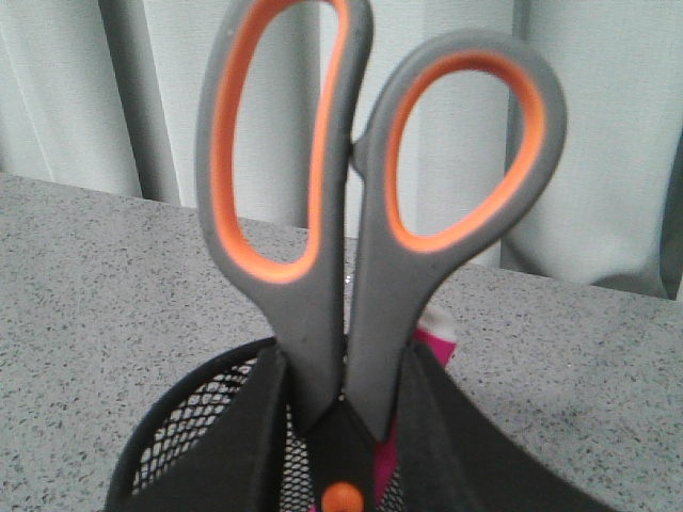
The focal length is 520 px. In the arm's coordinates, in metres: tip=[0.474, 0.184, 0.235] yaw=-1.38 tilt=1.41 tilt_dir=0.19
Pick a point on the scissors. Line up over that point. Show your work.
Scissors: at (382, 272)
Where the gripper would land: (348, 386)
Offset right in the image ≈ 0.006 m
Offset up in the image ≈ -0.003 m
Image right, in the arm's axes = (cos(yaw), sin(yaw)) = (cos(-1.38), sin(-1.38)) = (0.190, -0.982)
Image up, in the arm's axes = (-sin(yaw), cos(yaw)) = (0.982, 0.190)
Move = offset right × image right + offset up × image up = 0.006 × (0.190, -0.982) + (-0.003) × (0.982, 0.190) = (-0.002, -0.006) m
Goal = tip + move = (0.474, 0.184) + (-0.002, -0.006) = (0.472, 0.178) m
Length of the move = √((-0.002)² + (-0.006)²) = 0.006 m
Lined up before moving (within 0.02 m)? 0.006 < 0.02, so yes
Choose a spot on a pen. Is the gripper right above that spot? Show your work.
Pen: at (433, 341)
Where the gripper would land: (348, 386)
Offset right in the image ≈ 0.021 m
Offset up in the image ≈ 0.006 m
Image right, in the arm's axes = (cos(yaw), sin(yaw)) = (cos(-1.38), sin(-1.38)) = (0.190, -0.982)
Image up, in the arm's axes = (-sin(yaw), cos(yaw)) = (0.982, 0.190)
Move = offset right × image right + offset up × image up = 0.021 × (0.190, -0.982) + 0.006 × (0.982, 0.190) = (0.010, -0.019) m
Goal = tip + move = (0.474, 0.184) + (0.010, -0.019) = (0.484, 0.165) m
Length of the move = √(0.010² + (-0.019)²) = 0.021 m
Lined up (within 0.02 m)? 0.021 ≥ 0.02, so no
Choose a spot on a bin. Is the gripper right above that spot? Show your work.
Bin: at (180, 427)
Where the gripper would land: (348, 386)
Offset right in the image ≈ -0.044 m
Offset up in the image ≈ 0.011 m (measured in the arm's xy plane; from this camera angle, the point appears below the landing spot)
Image right, in the arm's axes = (cos(yaw), sin(yaw)) = (cos(-1.38), sin(-1.38)) = (0.190, -0.982)
Image up, in the arm's axes = (-sin(yaw), cos(yaw)) = (0.982, 0.190)
Move = offset right × image right + offset up × image up = -0.044 × (0.190, -0.982) + 0.011 × (0.982, 0.190) = (0.002, 0.045) m
Goal = tip + move = (0.474, 0.184) + (0.002, 0.045) = (0.476, 0.229) m
Length of the move = √(0.002² + 0.045²) = 0.045 m
Lined up (within 0.02 m)? 0.045 ≥ 0.02, so no
